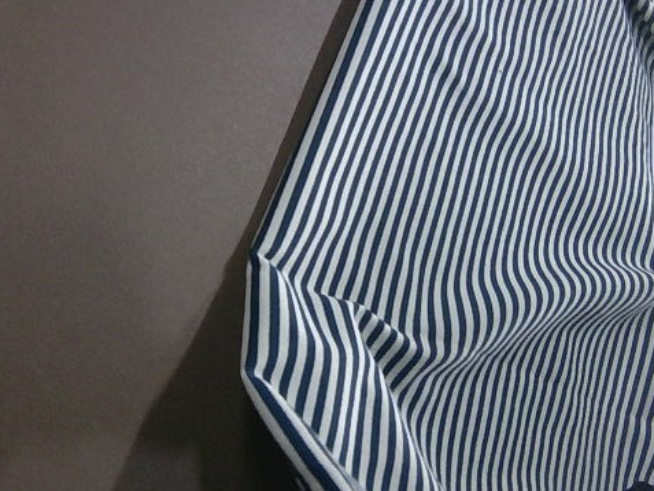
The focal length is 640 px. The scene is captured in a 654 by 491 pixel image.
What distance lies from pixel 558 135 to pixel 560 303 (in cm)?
8.6

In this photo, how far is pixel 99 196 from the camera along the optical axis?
0.611ft

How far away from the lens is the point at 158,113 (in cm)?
20.0

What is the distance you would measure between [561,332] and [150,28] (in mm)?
215

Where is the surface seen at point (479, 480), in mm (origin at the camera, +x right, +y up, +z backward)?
(60, -93, -255)

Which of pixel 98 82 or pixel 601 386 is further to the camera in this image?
pixel 601 386

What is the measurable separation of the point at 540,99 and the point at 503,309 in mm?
111

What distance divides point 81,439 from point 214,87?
11.6 cm

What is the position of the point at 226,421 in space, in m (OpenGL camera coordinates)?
(-0.032, -0.056, -0.203)

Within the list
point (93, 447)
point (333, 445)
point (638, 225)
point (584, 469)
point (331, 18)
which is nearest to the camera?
point (93, 447)

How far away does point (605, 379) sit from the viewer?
310 mm

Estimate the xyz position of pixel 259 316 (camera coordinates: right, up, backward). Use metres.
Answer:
(-0.021, -0.022, -0.203)

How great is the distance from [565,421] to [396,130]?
0.155 metres

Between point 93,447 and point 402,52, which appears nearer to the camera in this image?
point 93,447

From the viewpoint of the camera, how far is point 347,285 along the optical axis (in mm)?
230

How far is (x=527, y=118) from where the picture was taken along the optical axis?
299mm

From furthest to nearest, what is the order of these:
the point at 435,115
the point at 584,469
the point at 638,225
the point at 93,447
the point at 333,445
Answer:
1. the point at 638,225
2. the point at 584,469
3. the point at 435,115
4. the point at 333,445
5. the point at 93,447

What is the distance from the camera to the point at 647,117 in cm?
36.7

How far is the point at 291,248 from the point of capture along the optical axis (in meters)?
0.220

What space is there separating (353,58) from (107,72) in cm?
9.6

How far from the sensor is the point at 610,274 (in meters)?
0.305

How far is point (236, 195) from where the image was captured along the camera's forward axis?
0.697 feet
